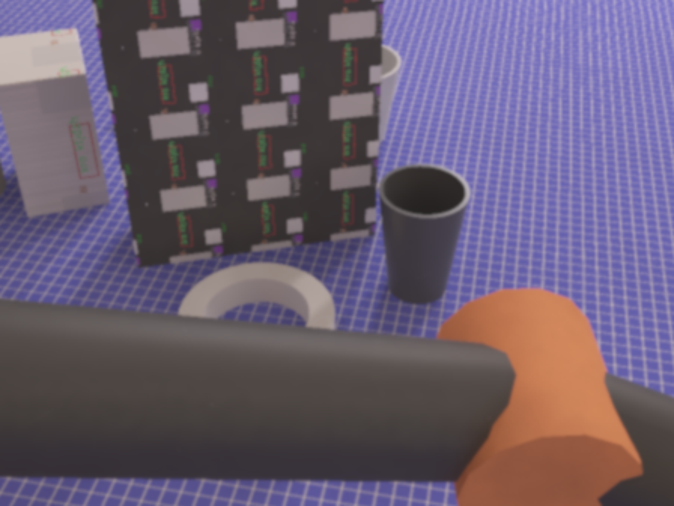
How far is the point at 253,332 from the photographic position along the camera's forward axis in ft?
1.051

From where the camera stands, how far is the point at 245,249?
747mm

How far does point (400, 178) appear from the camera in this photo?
687 mm

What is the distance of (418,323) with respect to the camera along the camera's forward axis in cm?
68.9

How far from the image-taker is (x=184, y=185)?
69.5 centimetres

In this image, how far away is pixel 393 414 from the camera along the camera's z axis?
326 millimetres

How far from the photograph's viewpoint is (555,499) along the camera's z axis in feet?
1.165

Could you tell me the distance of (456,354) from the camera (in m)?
0.352
